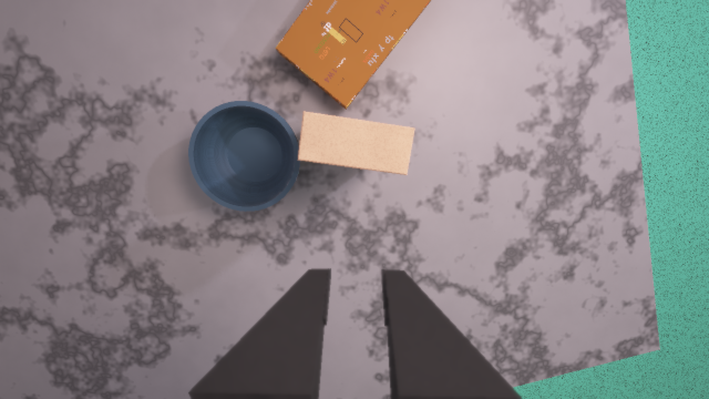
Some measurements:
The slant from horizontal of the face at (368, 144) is 0°.
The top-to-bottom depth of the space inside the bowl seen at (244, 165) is 1.6 in.
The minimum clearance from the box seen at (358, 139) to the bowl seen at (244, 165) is 0.4 in.
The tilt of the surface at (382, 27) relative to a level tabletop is 0°.
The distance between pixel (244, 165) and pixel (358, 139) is 7.5 in.
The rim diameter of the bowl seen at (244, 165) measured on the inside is 3.7 in.
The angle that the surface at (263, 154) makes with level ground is 0°.
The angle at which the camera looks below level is 79°.
